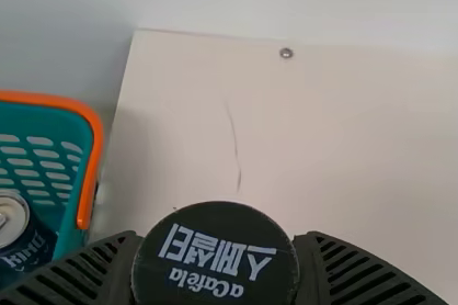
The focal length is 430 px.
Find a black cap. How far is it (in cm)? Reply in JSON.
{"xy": [216, 266], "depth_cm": 10.1}
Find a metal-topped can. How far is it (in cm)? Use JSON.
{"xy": [0, 227], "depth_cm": 35.0}
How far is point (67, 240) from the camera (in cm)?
29.6
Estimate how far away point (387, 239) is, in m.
0.384
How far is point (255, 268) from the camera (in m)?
0.100
